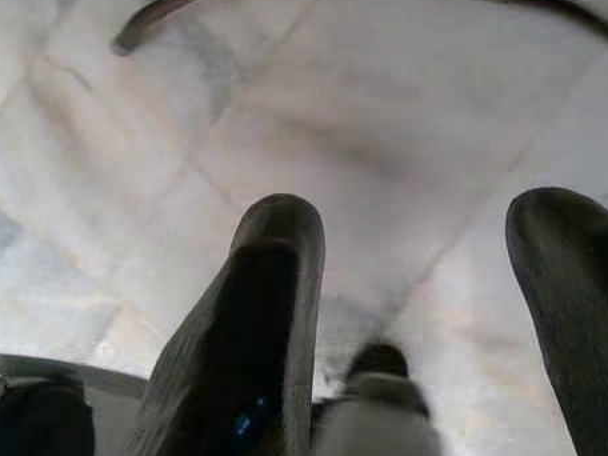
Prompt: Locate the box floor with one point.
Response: I don't see the box floor anywhere in the frame.

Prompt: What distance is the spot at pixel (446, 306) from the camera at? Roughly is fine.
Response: 63 centimetres

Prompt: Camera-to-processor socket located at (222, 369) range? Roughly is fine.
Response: I can't tell, because I don't see any processor socket.

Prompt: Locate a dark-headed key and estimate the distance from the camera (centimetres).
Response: The camera can't see the dark-headed key from here.

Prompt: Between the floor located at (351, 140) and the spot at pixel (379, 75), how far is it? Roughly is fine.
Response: 9 centimetres

